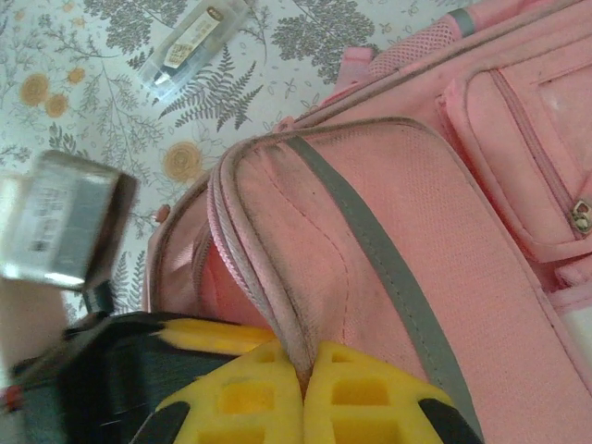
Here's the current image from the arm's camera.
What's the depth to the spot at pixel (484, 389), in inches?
6.6
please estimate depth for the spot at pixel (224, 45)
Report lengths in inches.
14.2
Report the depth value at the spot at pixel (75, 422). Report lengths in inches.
4.0
